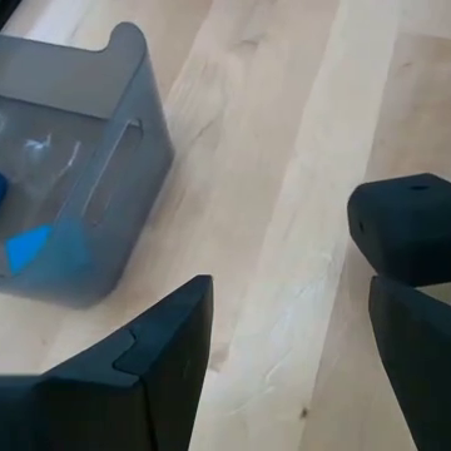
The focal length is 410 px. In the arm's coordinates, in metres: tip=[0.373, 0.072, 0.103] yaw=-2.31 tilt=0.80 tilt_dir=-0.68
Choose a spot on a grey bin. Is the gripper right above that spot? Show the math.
Grey bin: pixel (11, 188)
Going straight down, the gripper lands at: (286, 359)
Gap right in the image ≈ -0.173 m
Gap up in the image ≈ 0.108 m
Image right, in the arm's axes = (cos(yaw), sin(yaw)) = (cos(-2.31), sin(-2.31)) = (-0.674, -0.739)
Image up, in the arm's axes = (-sin(yaw), cos(yaw)) = (0.739, -0.674)
Move = gap right · image right + gap up · image up = -0.173 · (-0.674, -0.739) + 0.108 · (0.739, -0.674) = (0.196, 0.055) m
Target = tip + move = (0.373, 0.072) + (0.196, 0.055) = (0.569, 0.127) m
Distance to move = √(0.196² + 0.055²) = 0.204 m
Lined up (within 0.02 m)? 0.204 ≥ 0.02, so no
